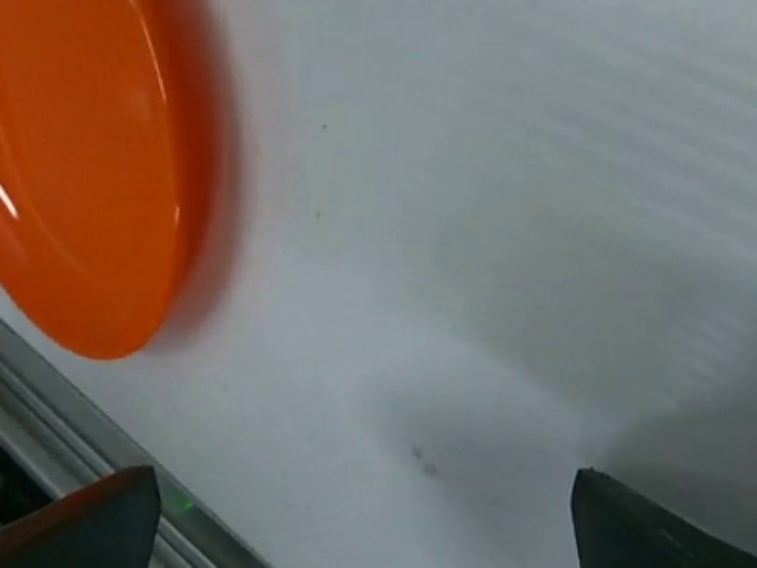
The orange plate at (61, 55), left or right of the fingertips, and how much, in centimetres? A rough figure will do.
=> 9 centimetres to the left.
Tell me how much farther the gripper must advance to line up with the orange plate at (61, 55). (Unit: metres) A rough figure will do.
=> 0.14 metres.
